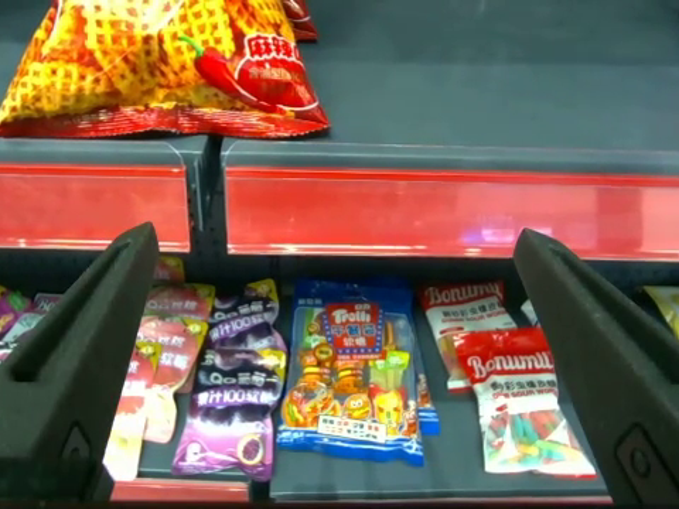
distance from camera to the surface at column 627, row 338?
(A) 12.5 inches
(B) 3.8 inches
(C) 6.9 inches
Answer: (B)
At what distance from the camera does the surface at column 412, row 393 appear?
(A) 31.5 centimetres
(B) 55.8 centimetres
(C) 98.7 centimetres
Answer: (B)
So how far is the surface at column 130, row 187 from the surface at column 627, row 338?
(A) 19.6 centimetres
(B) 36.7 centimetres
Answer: (A)
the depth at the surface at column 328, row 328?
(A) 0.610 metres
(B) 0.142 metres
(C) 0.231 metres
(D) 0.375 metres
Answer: (A)
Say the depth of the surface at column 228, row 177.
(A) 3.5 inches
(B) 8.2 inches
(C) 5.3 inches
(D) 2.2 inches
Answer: (B)
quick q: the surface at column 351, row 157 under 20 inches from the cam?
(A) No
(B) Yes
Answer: (B)
